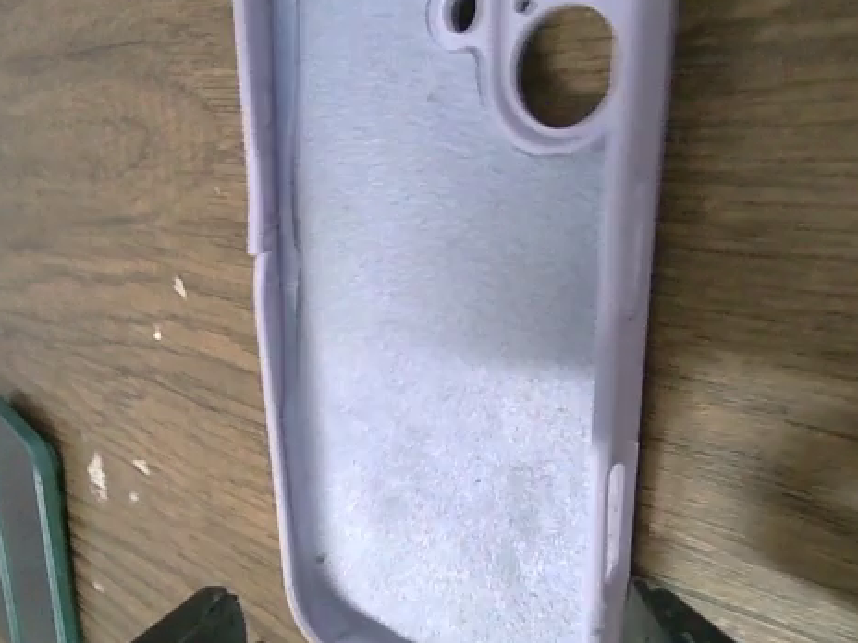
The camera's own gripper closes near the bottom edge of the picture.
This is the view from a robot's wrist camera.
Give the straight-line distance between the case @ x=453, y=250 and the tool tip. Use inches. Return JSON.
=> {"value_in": 2.4}
